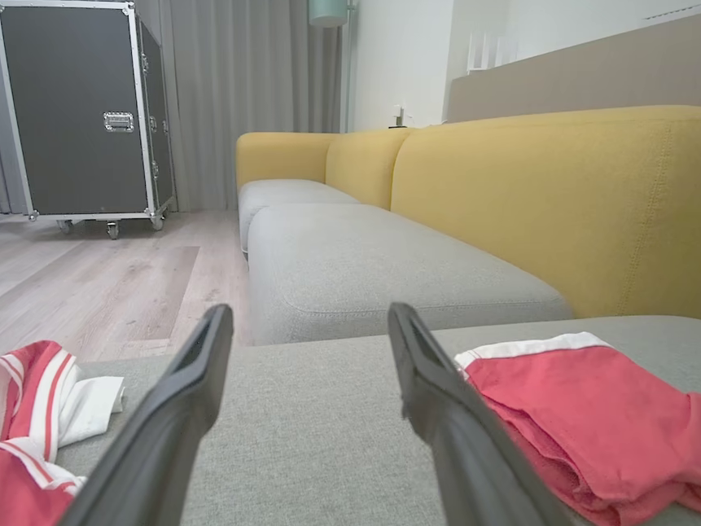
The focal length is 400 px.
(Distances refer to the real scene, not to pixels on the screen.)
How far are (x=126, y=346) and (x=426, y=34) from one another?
195.6 centimetres

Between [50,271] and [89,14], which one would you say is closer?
[50,271]

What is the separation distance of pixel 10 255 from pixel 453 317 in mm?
2321

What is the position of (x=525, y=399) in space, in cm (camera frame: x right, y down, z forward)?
(12.4, 9.8, 29.1)

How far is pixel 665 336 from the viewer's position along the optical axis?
1.722 ft

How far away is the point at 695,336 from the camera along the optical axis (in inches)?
21.15

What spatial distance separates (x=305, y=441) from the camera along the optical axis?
277 millimetres

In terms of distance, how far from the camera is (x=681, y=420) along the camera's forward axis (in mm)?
278

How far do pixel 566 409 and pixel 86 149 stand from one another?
2.593 metres

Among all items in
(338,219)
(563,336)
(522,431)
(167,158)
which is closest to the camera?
(522,431)

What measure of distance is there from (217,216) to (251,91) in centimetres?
110.2

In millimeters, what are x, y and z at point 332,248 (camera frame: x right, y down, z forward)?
(-41, -31, 890)

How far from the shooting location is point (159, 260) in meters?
1.940

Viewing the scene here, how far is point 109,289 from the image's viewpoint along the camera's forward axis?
1.530 m

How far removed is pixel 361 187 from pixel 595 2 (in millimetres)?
1098

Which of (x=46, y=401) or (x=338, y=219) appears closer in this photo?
(x=46, y=401)

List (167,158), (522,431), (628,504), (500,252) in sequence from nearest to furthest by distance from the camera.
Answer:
(628,504) < (522,431) < (500,252) < (167,158)

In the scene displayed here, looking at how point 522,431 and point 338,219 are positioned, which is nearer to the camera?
point 522,431

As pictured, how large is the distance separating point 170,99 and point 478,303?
3301mm

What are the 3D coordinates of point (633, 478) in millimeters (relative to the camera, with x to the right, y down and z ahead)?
(157, 120, 225)

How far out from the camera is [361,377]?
0.368 metres

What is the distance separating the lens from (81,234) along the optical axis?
2396 millimetres

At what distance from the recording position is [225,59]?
3.225 m
